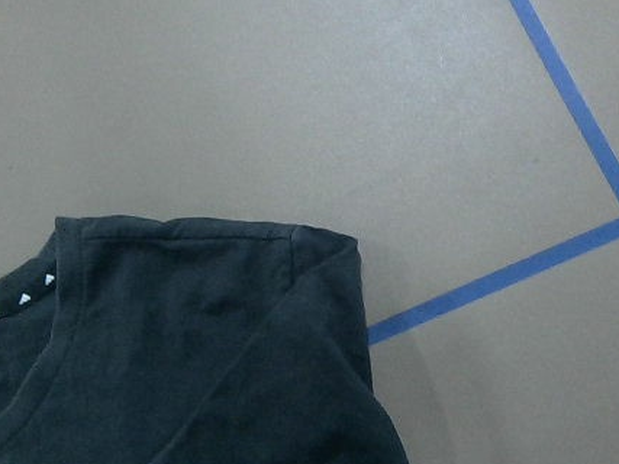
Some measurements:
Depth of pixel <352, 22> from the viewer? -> Close to 407 mm.
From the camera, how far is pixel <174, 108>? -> That's 417 mm.
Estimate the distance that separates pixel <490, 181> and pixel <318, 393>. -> Estimated: 147 mm.
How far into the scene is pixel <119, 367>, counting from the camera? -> Around 377 mm.
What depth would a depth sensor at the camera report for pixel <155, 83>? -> It's roughly 424 mm from the lens.
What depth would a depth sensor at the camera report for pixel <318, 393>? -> It's roughly 337 mm from the lens.
